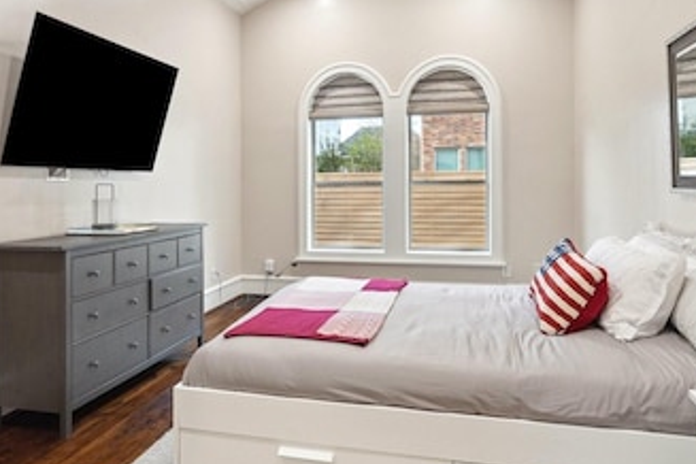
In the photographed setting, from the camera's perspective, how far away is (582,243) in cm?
483

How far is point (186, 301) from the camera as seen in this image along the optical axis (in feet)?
12.3

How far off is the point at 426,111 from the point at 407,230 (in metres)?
1.19

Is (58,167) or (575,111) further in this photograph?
(575,111)

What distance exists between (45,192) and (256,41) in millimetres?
3076

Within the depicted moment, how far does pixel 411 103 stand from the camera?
521 cm

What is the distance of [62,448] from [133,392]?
0.65 metres

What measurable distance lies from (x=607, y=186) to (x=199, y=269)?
302 cm

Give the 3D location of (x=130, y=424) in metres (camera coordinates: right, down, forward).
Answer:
(-1.12, 0.96, 2.83)

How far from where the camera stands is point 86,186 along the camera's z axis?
3.39 m

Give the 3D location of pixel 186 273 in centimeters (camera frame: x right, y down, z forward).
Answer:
(-114, 26, 372)

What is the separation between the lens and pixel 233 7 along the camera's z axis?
520 centimetres

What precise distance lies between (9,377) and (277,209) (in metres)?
3.14

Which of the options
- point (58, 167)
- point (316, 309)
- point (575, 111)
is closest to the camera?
point (316, 309)

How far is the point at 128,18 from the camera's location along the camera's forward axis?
3648mm

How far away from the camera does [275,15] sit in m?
5.34

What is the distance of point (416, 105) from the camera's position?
17.1 feet

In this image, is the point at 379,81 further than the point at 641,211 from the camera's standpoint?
Yes

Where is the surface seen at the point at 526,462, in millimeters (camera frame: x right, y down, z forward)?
(558, 712, 1846)

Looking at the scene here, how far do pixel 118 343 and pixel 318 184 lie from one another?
9.60 feet

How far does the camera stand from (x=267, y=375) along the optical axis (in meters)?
2.00

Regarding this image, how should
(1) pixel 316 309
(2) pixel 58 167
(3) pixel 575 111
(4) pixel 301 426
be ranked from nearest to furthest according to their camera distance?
(4) pixel 301 426 → (1) pixel 316 309 → (2) pixel 58 167 → (3) pixel 575 111
